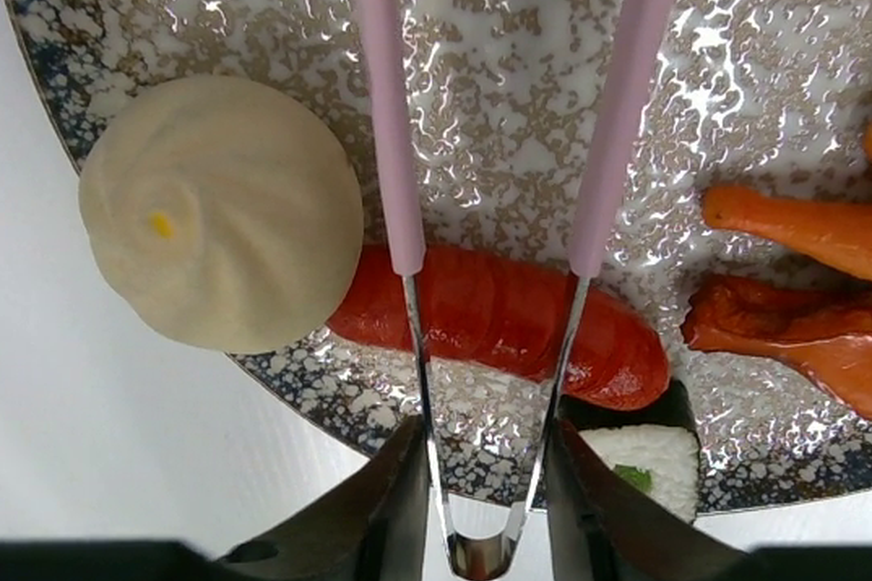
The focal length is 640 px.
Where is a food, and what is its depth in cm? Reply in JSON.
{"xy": [223, 197], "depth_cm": 11.6}
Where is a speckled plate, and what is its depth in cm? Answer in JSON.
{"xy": [793, 49], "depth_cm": 12.6}
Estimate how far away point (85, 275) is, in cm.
19.4
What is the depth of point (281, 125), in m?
0.122
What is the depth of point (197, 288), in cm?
12.2
